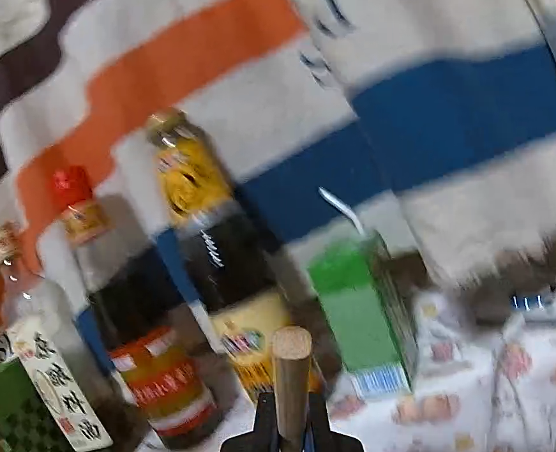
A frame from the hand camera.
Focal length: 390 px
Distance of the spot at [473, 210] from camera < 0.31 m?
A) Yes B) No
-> A
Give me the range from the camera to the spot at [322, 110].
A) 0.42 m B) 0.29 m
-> B
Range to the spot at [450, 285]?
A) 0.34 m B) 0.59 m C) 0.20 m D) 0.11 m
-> C
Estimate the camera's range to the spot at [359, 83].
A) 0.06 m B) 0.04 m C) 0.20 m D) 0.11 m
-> C
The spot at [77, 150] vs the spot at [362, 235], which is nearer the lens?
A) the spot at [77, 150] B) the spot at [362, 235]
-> B
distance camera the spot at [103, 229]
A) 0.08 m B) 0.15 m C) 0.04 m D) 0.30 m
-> D
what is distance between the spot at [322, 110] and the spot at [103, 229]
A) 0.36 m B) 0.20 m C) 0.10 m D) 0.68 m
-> B
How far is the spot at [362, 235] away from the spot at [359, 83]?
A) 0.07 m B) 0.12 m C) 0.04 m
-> B
